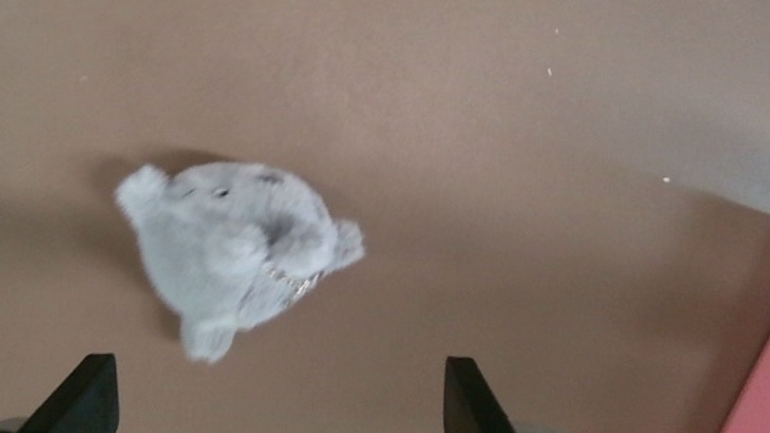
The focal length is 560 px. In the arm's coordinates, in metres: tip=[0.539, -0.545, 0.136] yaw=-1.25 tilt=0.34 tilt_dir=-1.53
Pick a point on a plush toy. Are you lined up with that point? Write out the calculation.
Plush toy: pixel (240, 237)
Where the gripper would land: (236, 299)
Offset right in the image: about 0.003 m
Offset up in the image: about 0.028 m
Image right, in the arm's axes = (cos(yaw), sin(yaw)) = (cos(-1.25), sin(-1.25)) = (0.315, -0.949)
Image up, in the arm's axes = (-sin(yaw), cos(yaw)) = (0.949, 0.315)
Move = offset right * image right + offset up * image up = 0.003 * (0.315, -0.949) + 0.028 * (0.949, 0.315) = (0.028, 0.006) m
Goal = tip + move = (0.539, -0.545) + (0.028, 0.006) = (0.567, -0.539) m
Length of the move = sqrt(0.028^2 + 0.006^2) = 0.029 m
Lined up (within 0.02 m)? 0.029 >= 0.02, so no
